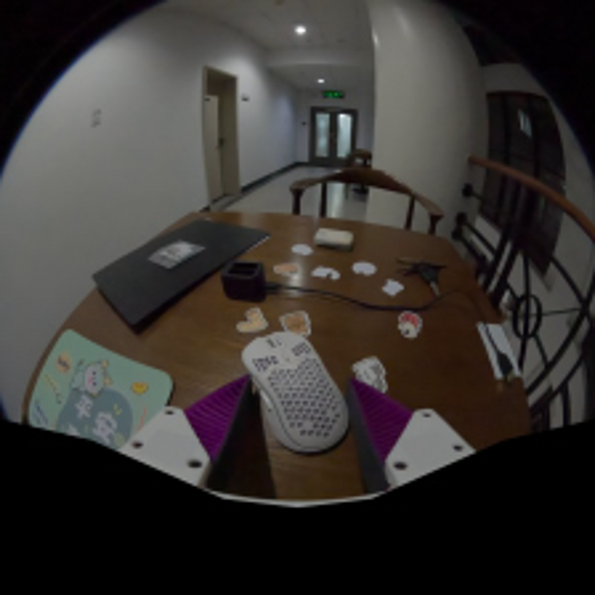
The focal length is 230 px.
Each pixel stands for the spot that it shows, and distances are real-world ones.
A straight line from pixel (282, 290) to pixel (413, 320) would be 31.0 cm long.
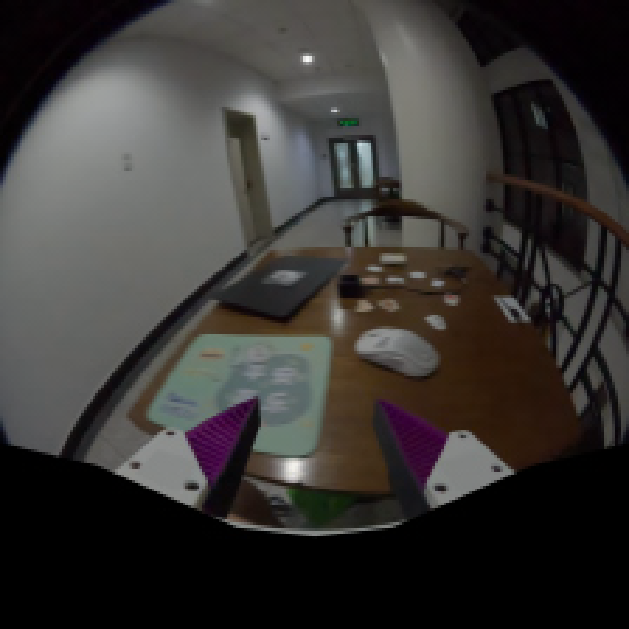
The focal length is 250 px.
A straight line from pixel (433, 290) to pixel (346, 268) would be 23.3 cm long.
